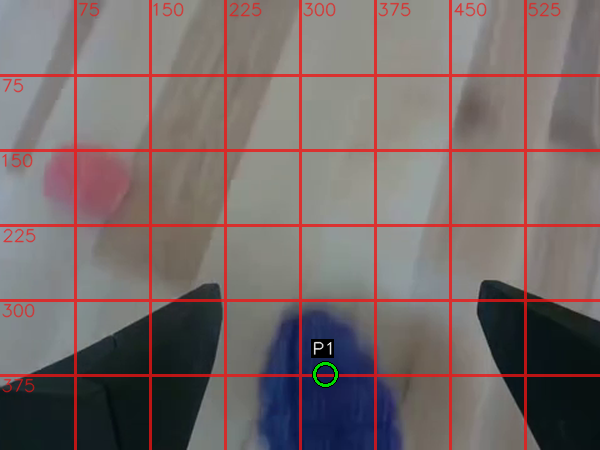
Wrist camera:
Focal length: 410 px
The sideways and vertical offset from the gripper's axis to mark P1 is 1 cm to the left and 5 cm down.
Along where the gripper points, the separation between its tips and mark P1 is 3 cm.
